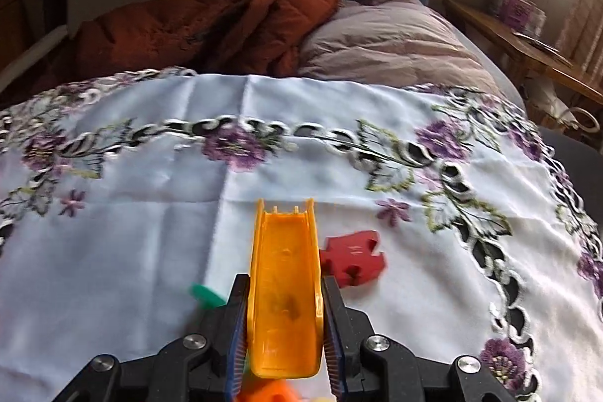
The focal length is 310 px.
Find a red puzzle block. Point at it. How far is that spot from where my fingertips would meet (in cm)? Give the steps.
Where the fingertips would meet: at (286, 288), depth ≈ 12.9 cm
Red puzzle block: at (348, 256), depth ≈ 19.0 cm
Ahead = object depth - fingertip depth = 19.0 - 12.9 = 6.1 cm
Right of the fingertips ≈ 4.0 cm
Down from the fingertips ≈ -0.3 cm
Straight-line distance = sqrt(ahead^2 + right^2 + down^2) = sqrt(6.1^2 + 4.0^2 + (-0.3)^2) = 7.3 cm
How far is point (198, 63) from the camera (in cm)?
52.6
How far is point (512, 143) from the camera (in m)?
0.30
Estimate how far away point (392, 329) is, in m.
0.17
